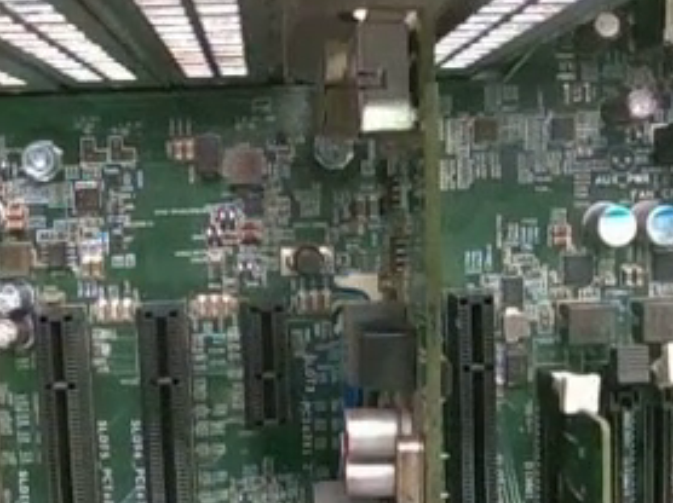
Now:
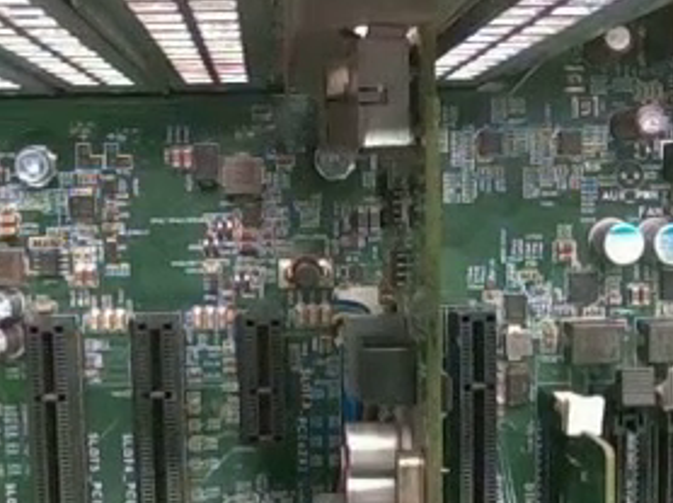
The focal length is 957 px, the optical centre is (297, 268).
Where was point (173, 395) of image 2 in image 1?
[180, 381]
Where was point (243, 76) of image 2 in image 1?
[243, 69]
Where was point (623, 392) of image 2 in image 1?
[618, 371]
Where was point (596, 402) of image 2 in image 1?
[593, 380]
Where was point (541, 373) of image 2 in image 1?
[538, 354]
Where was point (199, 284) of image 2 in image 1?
[204, 273]
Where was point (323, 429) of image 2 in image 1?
[326, 412]
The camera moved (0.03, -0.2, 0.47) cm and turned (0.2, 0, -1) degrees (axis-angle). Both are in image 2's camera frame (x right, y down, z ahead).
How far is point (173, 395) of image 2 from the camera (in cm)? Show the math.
Match in image 1: (180, 381)
Lens distortion: small
Without the rotation = (180, 381) rotated by (-0.2, 0, 1) degrees = (178, 382)
Disparity in y = 382 - 395 = -13 px
Pixels from centre = 382 - 268 = 114 px
Depth = (focal length * move down - pixels from centre * move ahead) / disparity = (957 * (-0.2) - 114 * 0.47) / (-13) = (-191.4 - 53.58) / (-13) = -244.98 / (-13) = 18.8 cm
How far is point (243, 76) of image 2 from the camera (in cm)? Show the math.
Match in image 1: (243, 69)
Lens distortion: small
Without the rotation = (243, 69) rotated by (-0.2, 0, 1) degrees = (246, 72)
Disparity in y = 72 - 76 = -4 px, too small to triangulate
Estimated depth ≈ 16.3 cm
